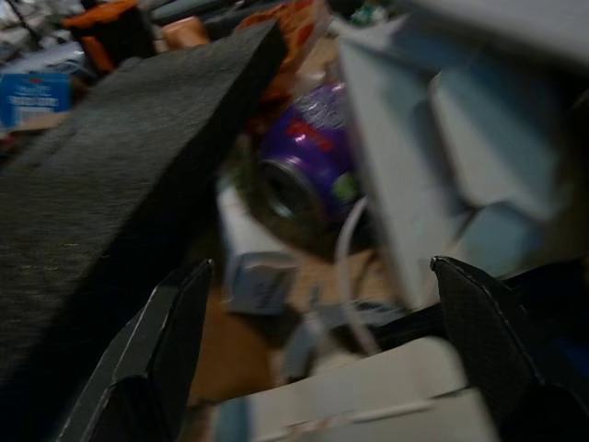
[INFO] nearer of the crushed purple can @ 308,160 and the pale grey moulded tray @ 442,138: the pale grey moulded tray
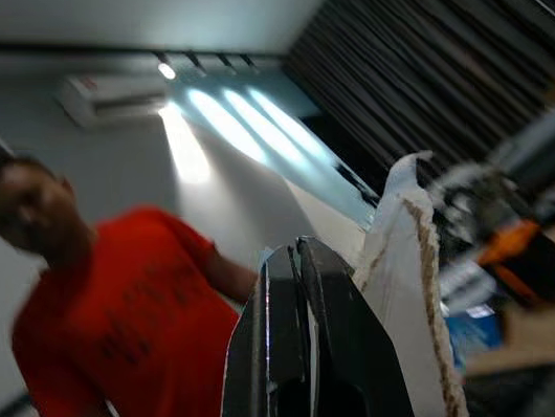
[INFO] nearer of the spot at pixel 139,317 and the spot at pixel 428,272: the spot at pixel 428,272
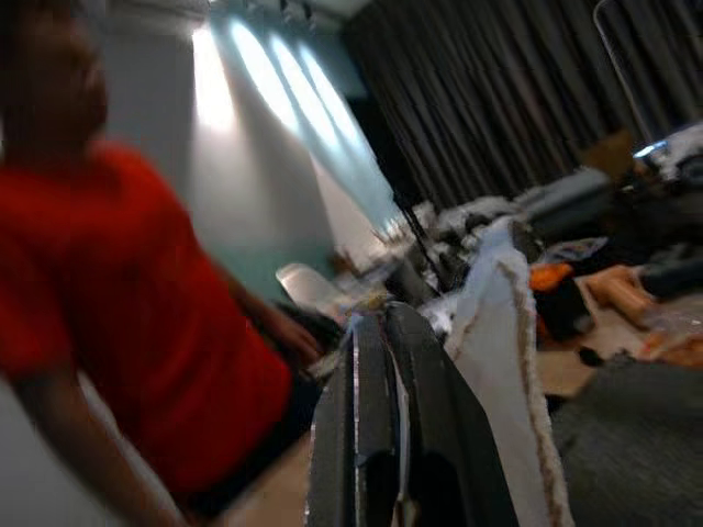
[INFO] nearer of the spot at pixel 492,439 and the spot at pixel 127,464: the spot at pixel 492,439
